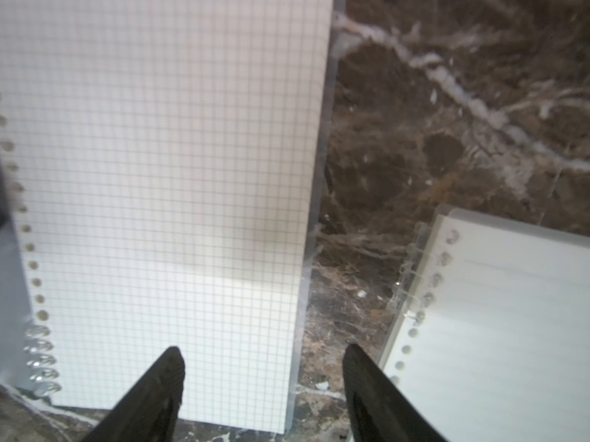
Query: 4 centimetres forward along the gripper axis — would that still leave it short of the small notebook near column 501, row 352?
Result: no
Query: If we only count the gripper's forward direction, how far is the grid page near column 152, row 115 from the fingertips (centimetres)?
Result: 5.9 centimetres
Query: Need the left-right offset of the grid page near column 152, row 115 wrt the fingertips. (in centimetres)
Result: left 5.2 centimetres
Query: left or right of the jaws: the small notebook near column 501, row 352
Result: right
